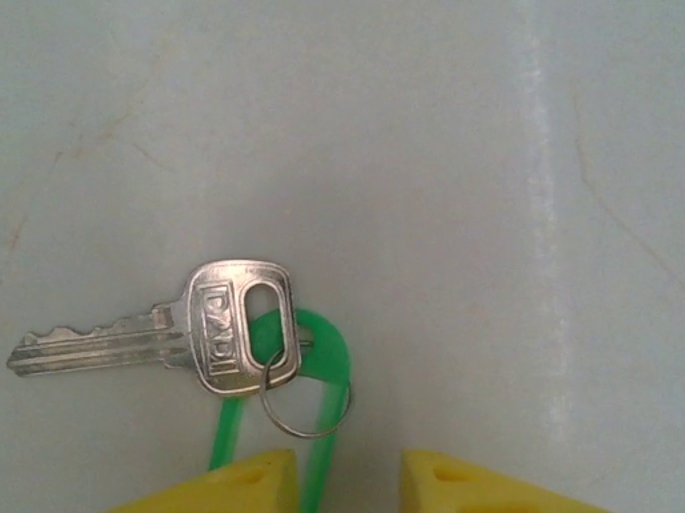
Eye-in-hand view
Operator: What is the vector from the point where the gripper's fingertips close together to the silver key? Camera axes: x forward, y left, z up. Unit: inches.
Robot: (0.1, 1.1, 1.0)
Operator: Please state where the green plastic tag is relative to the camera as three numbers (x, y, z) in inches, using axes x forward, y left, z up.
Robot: (3.9, 0.1, -0.6)
